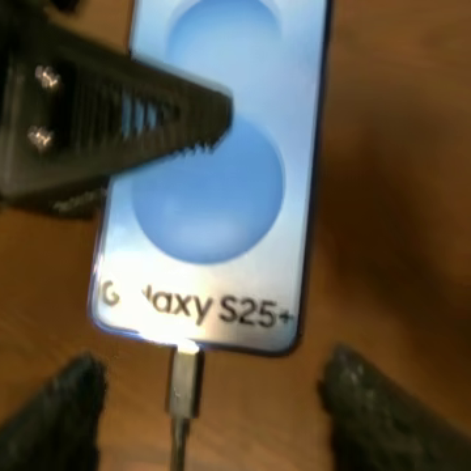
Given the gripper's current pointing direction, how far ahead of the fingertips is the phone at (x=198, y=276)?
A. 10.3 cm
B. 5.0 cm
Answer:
B.
